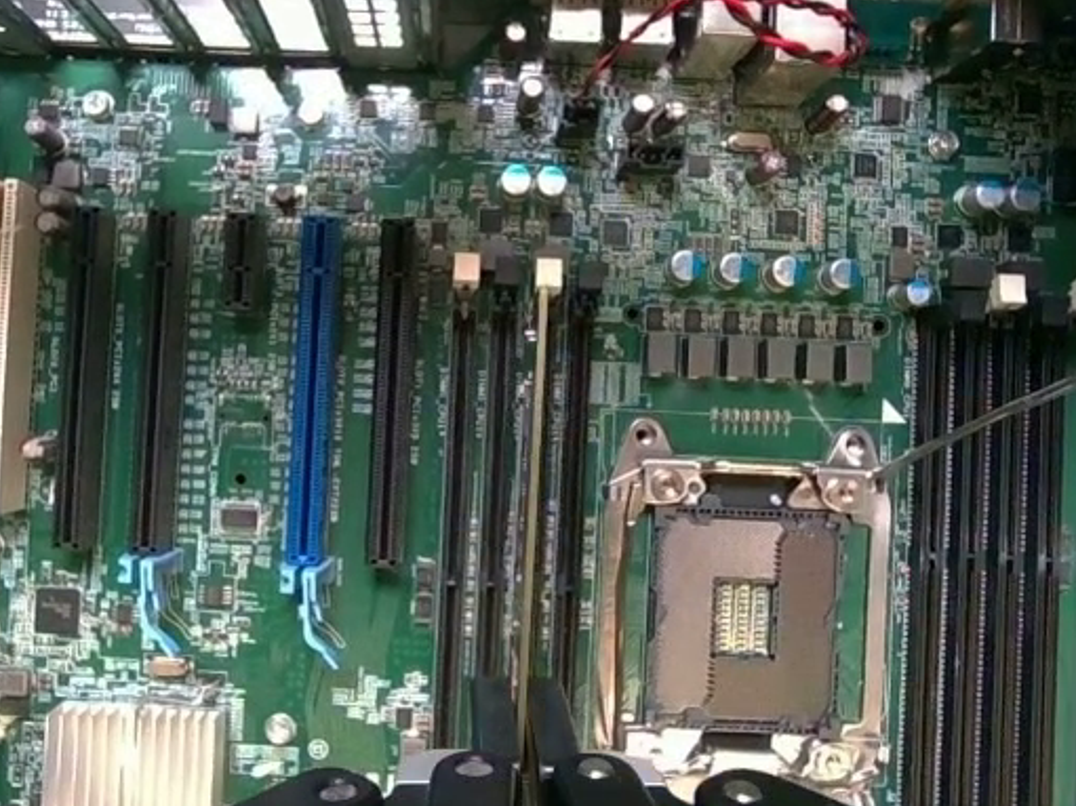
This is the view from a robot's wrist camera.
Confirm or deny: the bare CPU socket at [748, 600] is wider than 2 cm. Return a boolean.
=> True
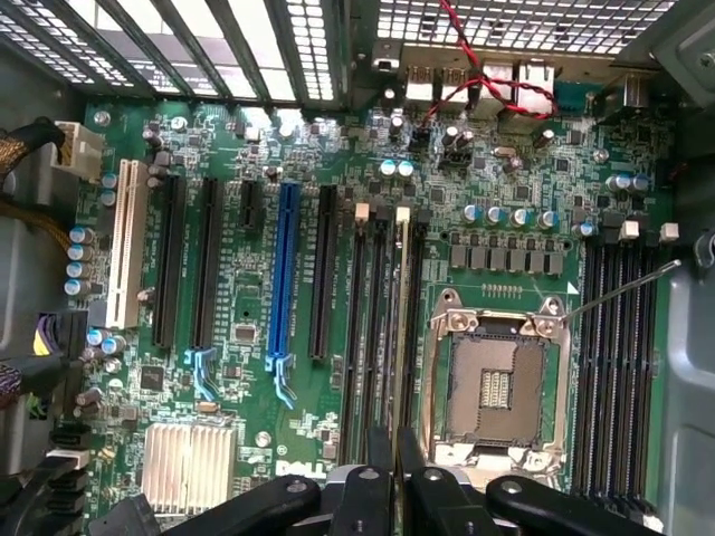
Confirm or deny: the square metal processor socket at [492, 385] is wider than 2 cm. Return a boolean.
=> True
